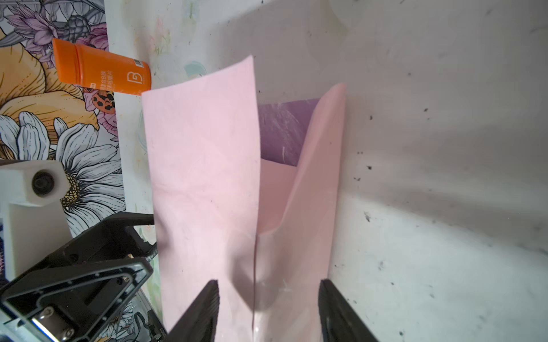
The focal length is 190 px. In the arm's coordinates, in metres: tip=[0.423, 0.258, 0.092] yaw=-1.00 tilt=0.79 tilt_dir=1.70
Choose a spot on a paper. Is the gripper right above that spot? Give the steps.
Paper: at (208, 166)
Where the gripper would land: (330, 239)
Gap right in the picture ≈ -0.030 m
Gap up in the picture ≈ 0.056 m
Picture right, in the arm's axes = (cos(yaw), sin(yaw)) = (cos(-1.00), sin(-1.00)) = (0.540, -0.841)
Picture up, in the arm's axes = (-sin(yaw), cos(yaw)) = (0.841, 0.540)
Move = gap right · picture right + gap up · picture up = -0.030 · (0.540, -0.841) + 0.056 · (0.841, 0.540) = (0.031, 0.055) m
Goal = tip + move = (0.423, 0.258) + (0.031, 0.055) = (0.454, 0.313) m
Length of the move = √(0.031² + 0.055²) = 0.063 m
Lined up (within 0.02 m)? 0.063 ≥ 0.02, so no
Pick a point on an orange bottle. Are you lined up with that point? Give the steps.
Orange bottle: at (94, 68)
Where the gripper would land: (330, 239)
Gap right in the picture ≈ -0.321 m
Gap up in the picture ≈ 0.172 m
Picture right, in the arm's axes = (cos(yaw), sin(yaw)) = (cos(-1.00), sin(-1.00)) = (0.540, -0.841)
Picture up, in the arm's axes = (-sin(yaw), cos(yaw)) = (0.841, 0.540)
Move = gap right · picture right + gap up · picture up = -0.321 · (0.540, -0.841) + 0.172 · (0.841, 0.540) = (-0.029, 0.363) m
Goal = tip + move = (0.423, 0.258) + (-0.029, 0.363) = (0.394, 0.621) m
Length of the move = √((-0.029)² + 0.363²) = 0.364 m
Lined up (within 0.02 m)? 0.364 ≥ 0.02, so no
